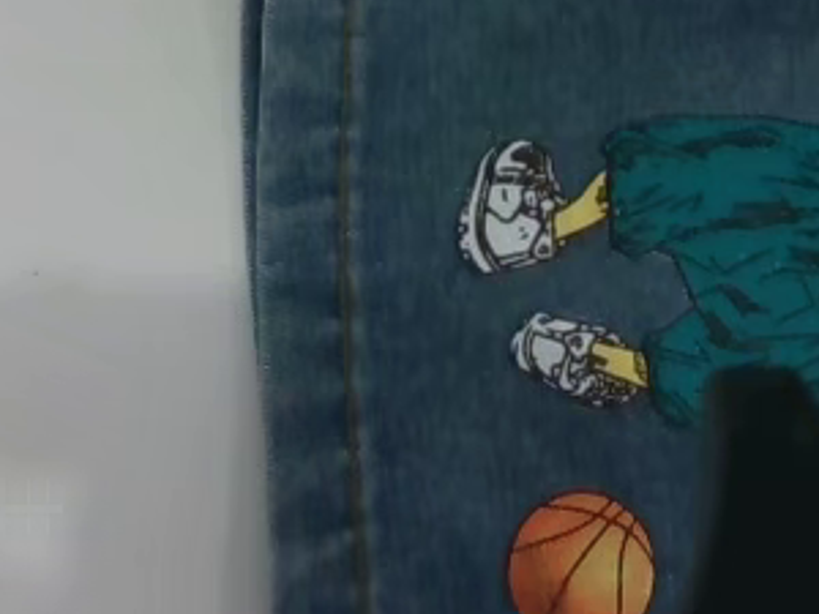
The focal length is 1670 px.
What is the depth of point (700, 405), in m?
0.312
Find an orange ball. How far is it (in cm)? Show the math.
Position in the image: (580, 571)
Endpoints: (509, 571), (653, 571)
Size in the image = 653 − 509 = 144 px
Actual size ≈ 2.7 cm
Depth = focal length × actual size ÷ size in the image = 1670 × 2.7 ÷ 144 = 31.3 cm
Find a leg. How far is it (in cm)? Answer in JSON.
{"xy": [801, 252], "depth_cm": 32.3}
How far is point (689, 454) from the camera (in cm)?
30.9
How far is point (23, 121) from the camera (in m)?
0.301
